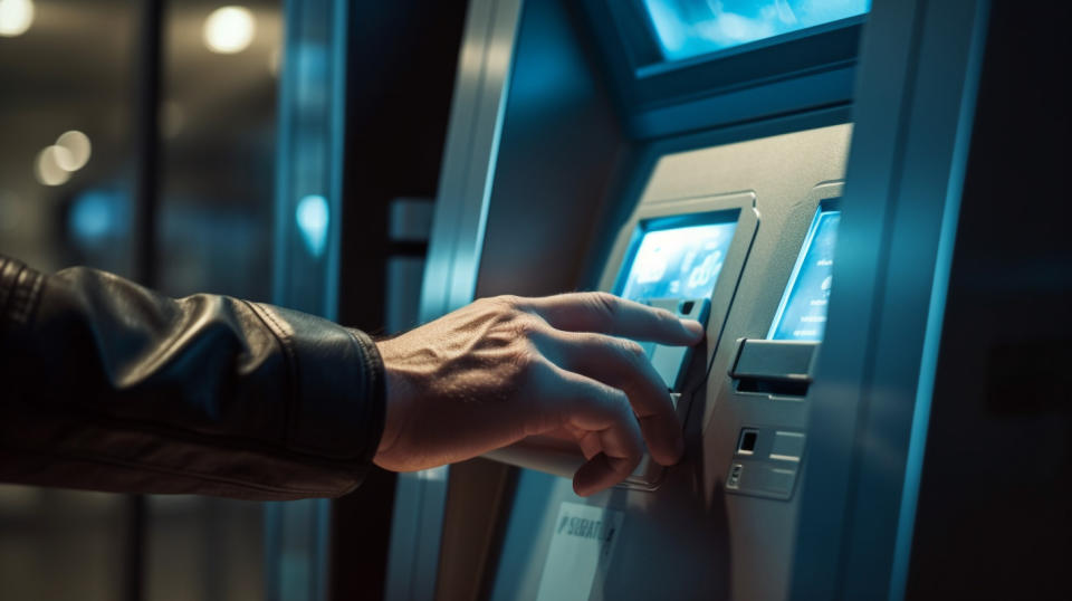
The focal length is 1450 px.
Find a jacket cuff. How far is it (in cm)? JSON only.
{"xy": [329, 387], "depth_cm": 88.2}
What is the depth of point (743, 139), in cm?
107.4
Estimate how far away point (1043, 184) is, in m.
0.757
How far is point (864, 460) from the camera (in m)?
0.750
